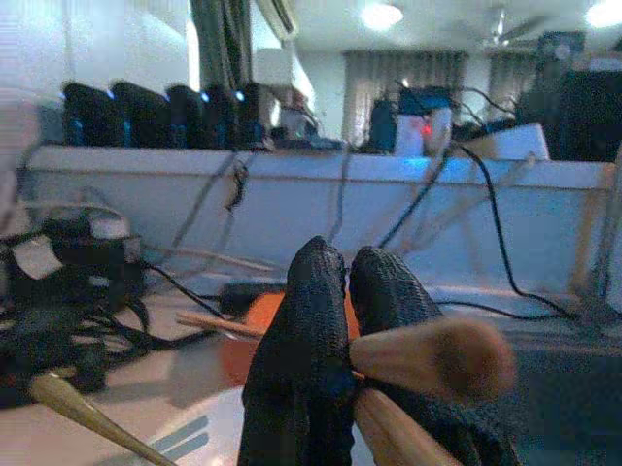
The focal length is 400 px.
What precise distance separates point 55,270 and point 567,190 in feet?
2.291

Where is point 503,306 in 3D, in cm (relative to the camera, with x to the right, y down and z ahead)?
(28.3, 10.7, 57.2)

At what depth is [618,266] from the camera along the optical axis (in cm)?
55.9

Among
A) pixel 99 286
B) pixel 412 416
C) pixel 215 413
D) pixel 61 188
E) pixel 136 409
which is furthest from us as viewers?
pixel 61 188

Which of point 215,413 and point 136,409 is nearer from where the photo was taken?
point 215,413

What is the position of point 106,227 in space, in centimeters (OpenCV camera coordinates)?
(-29.4, -0.9, 56.0)

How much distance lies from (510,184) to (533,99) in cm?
26.5

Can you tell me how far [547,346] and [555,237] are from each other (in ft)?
0.500

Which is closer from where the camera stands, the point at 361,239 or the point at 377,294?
the point at 377,294

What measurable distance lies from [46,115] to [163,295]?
38.6 cm

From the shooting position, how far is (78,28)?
730mm

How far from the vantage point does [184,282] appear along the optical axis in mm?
608

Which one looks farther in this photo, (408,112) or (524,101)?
(524,101)

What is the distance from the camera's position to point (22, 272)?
0.494 m

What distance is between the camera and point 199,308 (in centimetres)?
57.5

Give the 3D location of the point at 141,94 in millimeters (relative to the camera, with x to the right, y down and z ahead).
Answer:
(-281, -230, 644)

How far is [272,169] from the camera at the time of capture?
569mm

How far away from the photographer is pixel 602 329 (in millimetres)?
545

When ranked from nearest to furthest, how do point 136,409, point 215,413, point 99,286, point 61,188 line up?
point 215,413 < point 136,409 < point 99,286 < point 61,188

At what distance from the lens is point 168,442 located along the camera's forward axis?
9.05 inches

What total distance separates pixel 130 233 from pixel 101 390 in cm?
29.6

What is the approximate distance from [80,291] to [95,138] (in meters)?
0.276

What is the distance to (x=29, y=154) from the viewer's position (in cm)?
60.8
